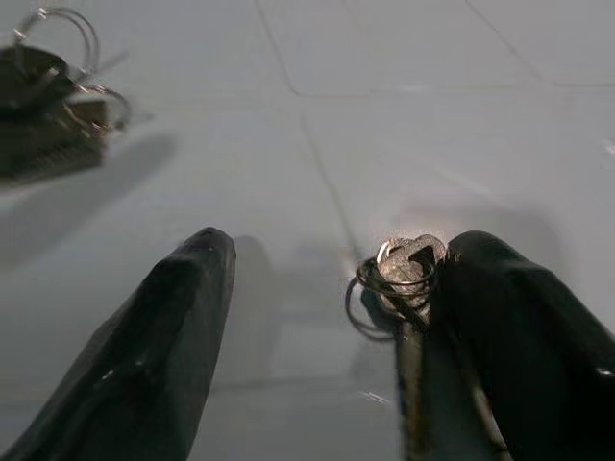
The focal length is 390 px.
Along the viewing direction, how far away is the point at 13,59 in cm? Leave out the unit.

12.6

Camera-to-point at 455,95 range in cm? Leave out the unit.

15.8

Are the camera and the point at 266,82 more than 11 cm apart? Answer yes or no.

yes

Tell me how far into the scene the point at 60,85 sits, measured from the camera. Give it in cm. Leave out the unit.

13.6

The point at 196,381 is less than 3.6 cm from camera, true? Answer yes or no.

no

